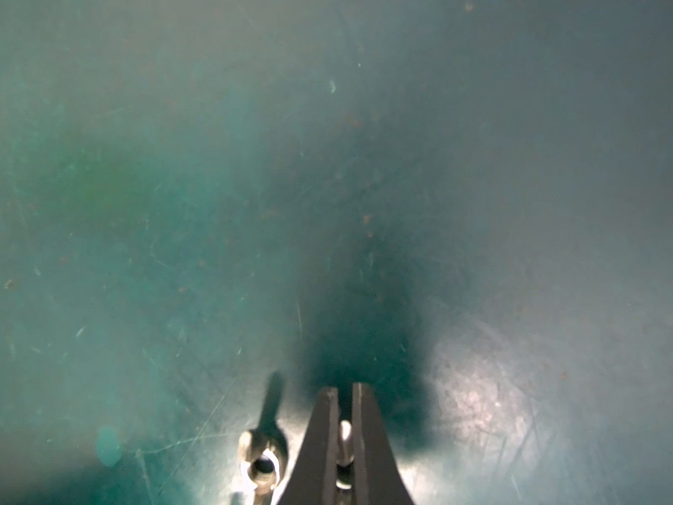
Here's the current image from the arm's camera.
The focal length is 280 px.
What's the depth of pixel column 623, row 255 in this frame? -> 9.6 cm
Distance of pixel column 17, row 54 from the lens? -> 11.0 cm
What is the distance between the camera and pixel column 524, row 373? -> 9.8 cm
